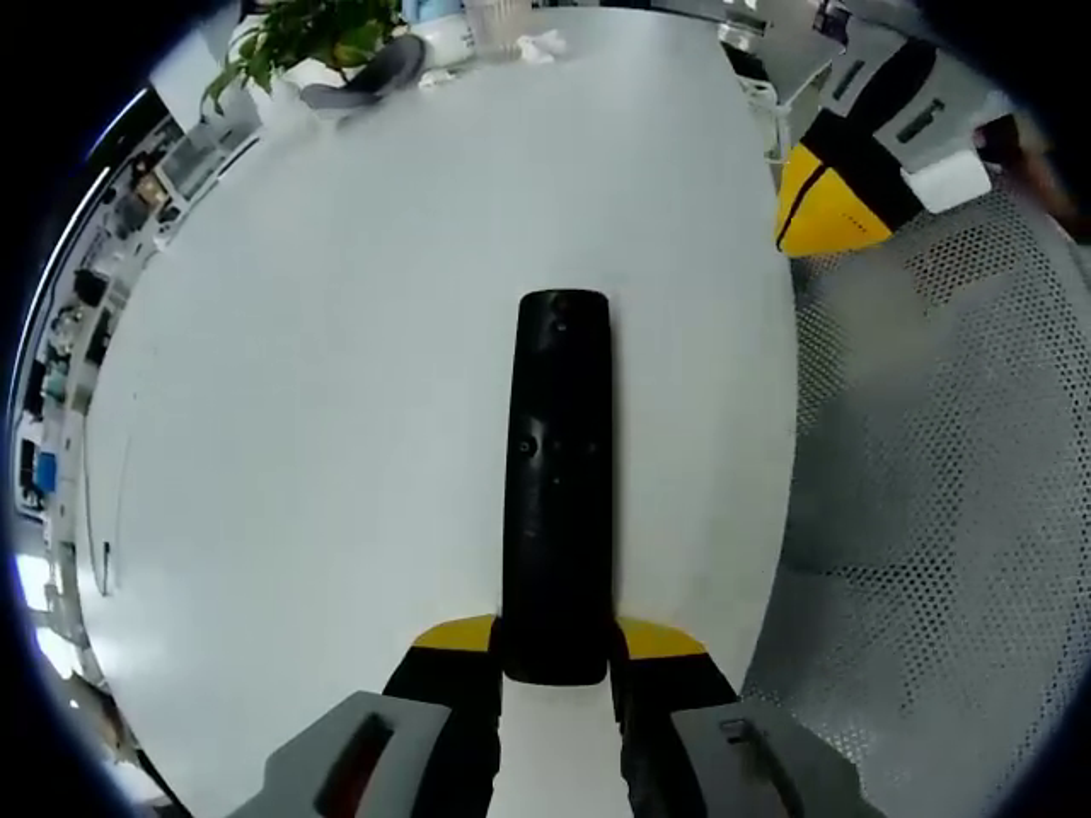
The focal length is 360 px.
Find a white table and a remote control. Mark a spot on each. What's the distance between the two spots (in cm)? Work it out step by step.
White table: at (307, 391), depth ≈ 15.0 cm
Remote control: at (559, 486), depth ≈ 11.2 cm
Offset across the image ≈ 13.7 cm
Depth offset = 15.0 - 11.2 = 3.8 cm
Total distance = sqrt(offset across the image^2 + depth offset^2) = sqrt(13.7^2 + 3.8^2) = 14.2 cm
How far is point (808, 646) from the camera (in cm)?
11.0
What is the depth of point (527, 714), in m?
0.111
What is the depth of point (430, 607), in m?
0.124
